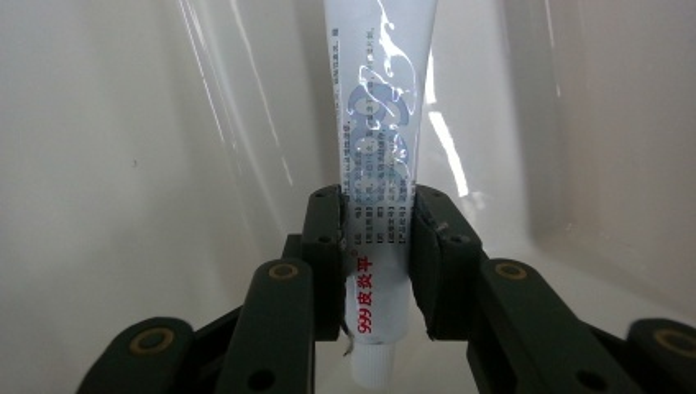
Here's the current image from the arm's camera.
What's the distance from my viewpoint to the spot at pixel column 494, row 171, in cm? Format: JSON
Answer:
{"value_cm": 16.4}
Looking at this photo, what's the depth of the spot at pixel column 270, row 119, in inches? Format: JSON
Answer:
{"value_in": 6.4}
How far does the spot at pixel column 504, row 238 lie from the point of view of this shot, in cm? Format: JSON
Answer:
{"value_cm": 17.0}
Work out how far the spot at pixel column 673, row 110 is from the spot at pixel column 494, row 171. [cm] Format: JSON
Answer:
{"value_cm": 7.0}
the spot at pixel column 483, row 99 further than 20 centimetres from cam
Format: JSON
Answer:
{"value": false}
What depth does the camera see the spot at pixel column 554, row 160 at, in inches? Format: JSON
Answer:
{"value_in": 6.4}
